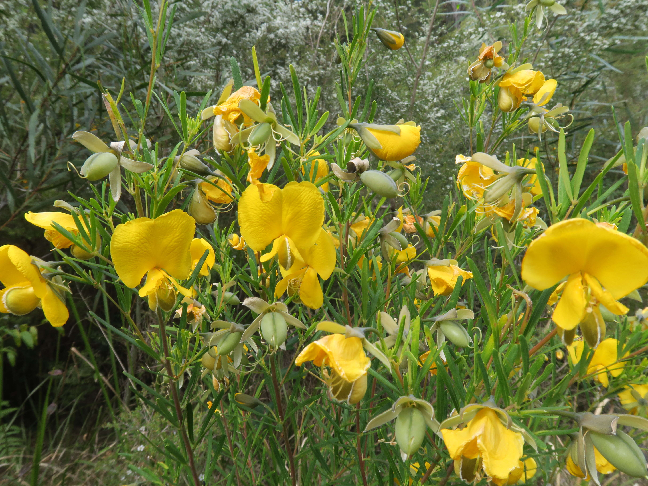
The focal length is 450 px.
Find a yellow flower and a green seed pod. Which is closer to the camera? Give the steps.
Yellow flower: pixel (155, 256), depth ≈ 14.5 cm
Green seed pod: pixel (410, 429), depth ≈ 12.3 cm
Comparison: 12.3 < 14.5
Answer: green seed pod
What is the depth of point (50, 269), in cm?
15.8
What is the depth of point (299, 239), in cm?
14.4
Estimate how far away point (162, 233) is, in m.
0.141
